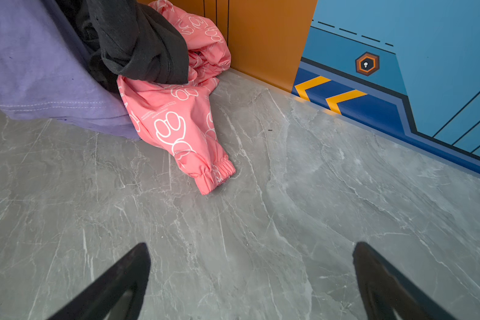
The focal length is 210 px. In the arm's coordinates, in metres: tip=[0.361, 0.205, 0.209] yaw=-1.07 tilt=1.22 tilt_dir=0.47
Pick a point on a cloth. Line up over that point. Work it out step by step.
Cloth: pixel (170, 112)
Spot straight below the gripper: (233, 306)
Offset right in the image ≈ -0.108 m
Offset up in the image ≈ 0.203 m
Image right, in the arm's axes = (cos(yaw), sin(yaw)) = (cos(-1.07), sin(-1.07)) = (0.480, -0.877)
Image up, in the arm's axes = (-sin(yaw), cos(yaw)) = (0.877, 0.480)
Move = offset right · image right + offset up · image up = -0.108 · (0.480, -0.877) + 0.203 · (0.877, 0.480) = (0.126, 0.192) m
New position = tip + move = (0.361, 0.205) + (0.126, 0.192) = (0.487, 0.397) m
Distance to move = √(0.126² + 0.192²) = 0.230 m
Lined up already (within 0.02 m)? 0.230 ≥ 0.02, so no
